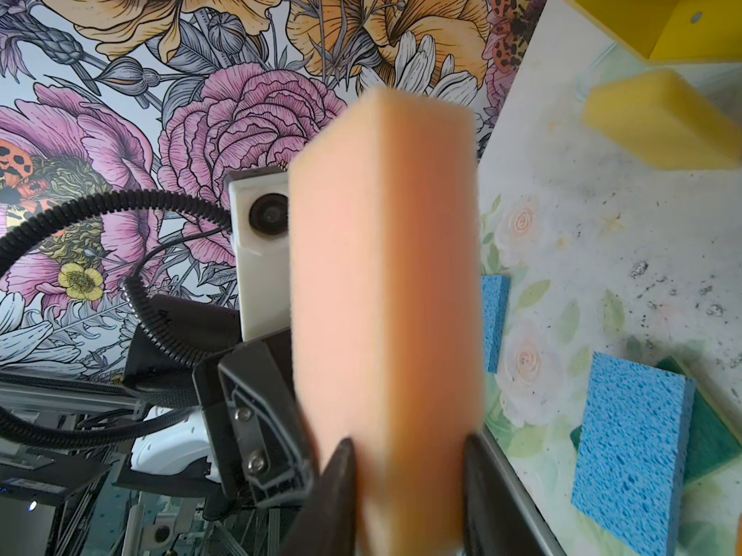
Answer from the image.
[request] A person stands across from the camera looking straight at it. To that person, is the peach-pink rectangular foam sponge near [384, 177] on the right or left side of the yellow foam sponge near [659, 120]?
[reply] right
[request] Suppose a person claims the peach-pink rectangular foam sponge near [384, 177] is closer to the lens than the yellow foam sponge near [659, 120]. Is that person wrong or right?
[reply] right
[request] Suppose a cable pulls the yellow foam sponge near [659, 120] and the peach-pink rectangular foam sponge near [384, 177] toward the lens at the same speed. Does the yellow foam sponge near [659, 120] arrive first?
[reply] no
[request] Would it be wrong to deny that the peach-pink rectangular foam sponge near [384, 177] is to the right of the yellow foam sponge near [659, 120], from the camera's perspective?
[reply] no
